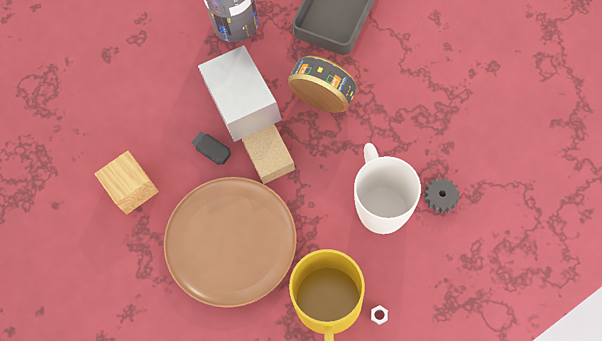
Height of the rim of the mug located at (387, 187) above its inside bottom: 9.0 centimeters
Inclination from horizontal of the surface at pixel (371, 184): 83°
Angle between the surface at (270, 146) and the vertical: 90°
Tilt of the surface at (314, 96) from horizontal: 90°
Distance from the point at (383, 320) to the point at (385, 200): 15.1 centimeters
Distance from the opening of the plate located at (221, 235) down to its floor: 1.3 centimeters
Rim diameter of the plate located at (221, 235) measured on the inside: 16.1 centimeters
